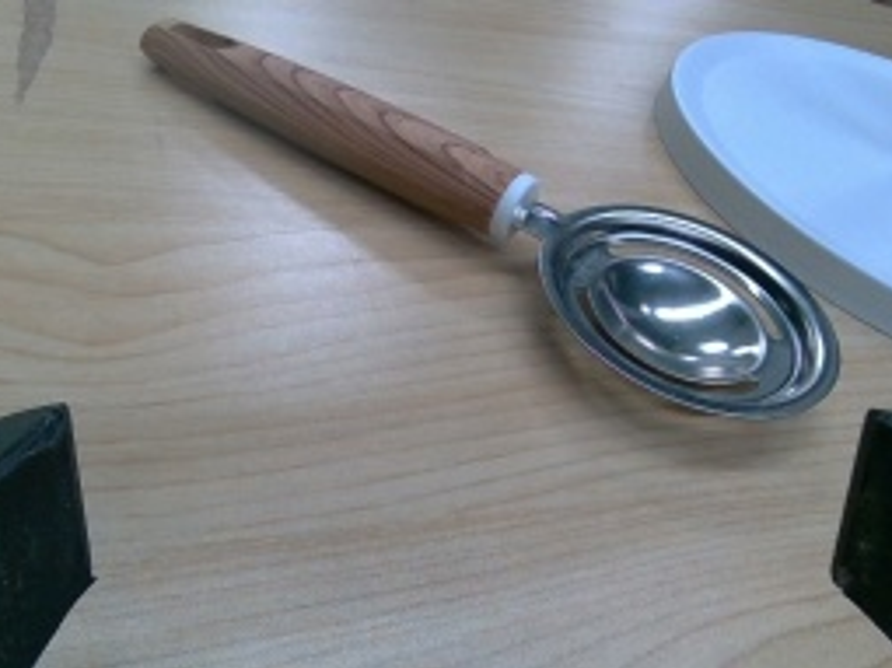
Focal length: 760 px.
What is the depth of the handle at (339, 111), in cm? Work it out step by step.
True span ≈ 2.0 cm
Opposite edges: (317, 156), (352, 87)
Apparent span = √((352 − 317)² + (156 − 87)²) = 77 px
Depth = focal length × true span ÷ apparent span = 760 × 2.0 ÷ 77 = 19.7 cm
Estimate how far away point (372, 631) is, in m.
0.122
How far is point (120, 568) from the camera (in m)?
0.120
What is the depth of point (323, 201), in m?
0.196
